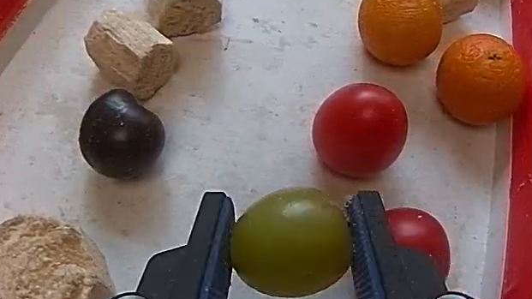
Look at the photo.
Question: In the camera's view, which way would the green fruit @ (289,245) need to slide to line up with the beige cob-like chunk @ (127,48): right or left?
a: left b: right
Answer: a

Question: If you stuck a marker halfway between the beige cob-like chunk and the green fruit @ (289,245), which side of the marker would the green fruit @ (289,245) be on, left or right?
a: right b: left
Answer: a

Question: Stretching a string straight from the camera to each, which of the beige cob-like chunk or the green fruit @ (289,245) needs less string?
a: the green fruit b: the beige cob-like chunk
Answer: a

